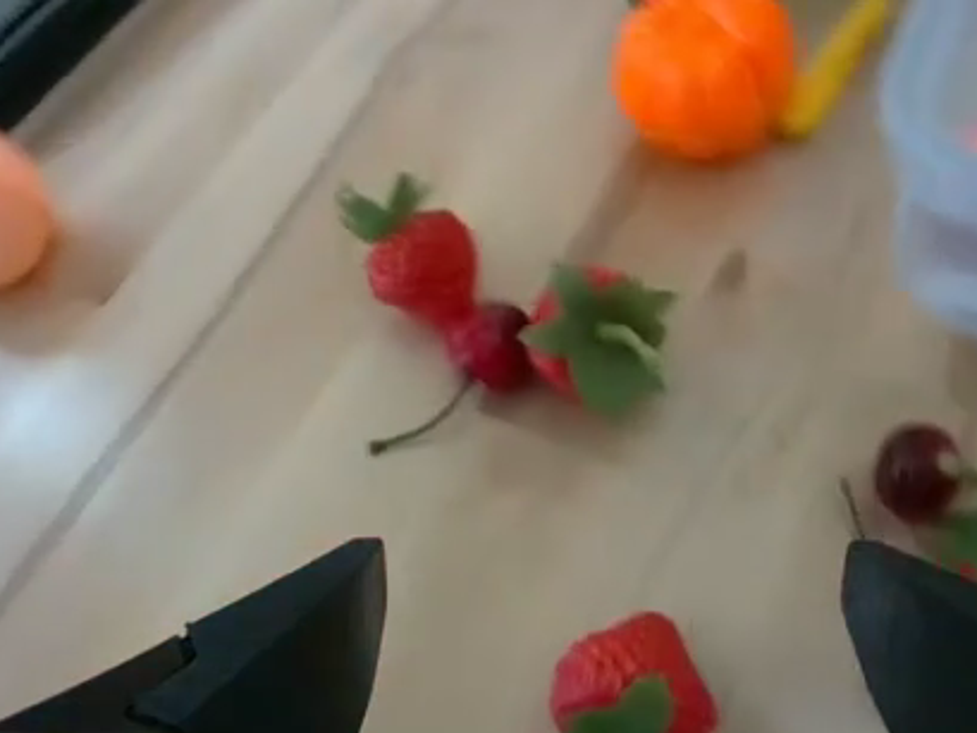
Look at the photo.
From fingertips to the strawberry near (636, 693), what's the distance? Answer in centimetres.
4 centimetres
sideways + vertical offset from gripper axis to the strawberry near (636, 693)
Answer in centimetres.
1 centimetre right, then 4 centimetres down
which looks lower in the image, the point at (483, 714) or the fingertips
the point at (483, 714)
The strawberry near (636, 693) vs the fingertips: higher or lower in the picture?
lower
